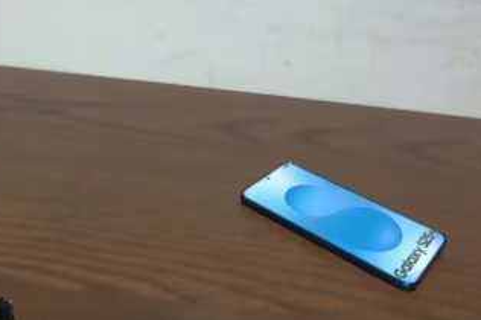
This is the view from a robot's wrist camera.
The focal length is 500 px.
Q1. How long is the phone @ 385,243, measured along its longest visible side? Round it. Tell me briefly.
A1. Looks like 15cm.

